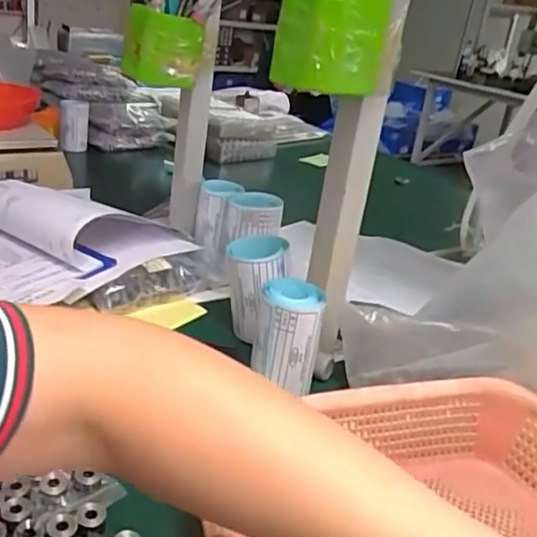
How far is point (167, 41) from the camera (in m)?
0.688
